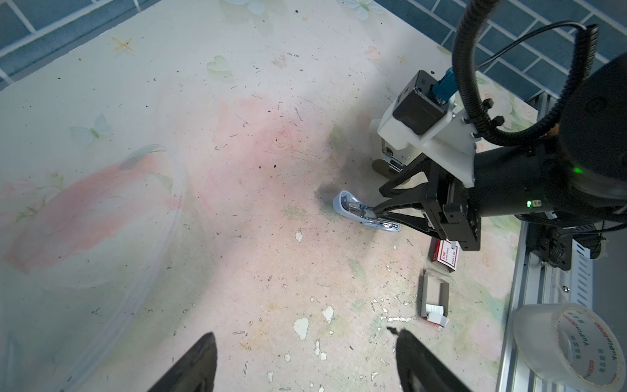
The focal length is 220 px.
fingertips to the white-and-red box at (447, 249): 0.297 m
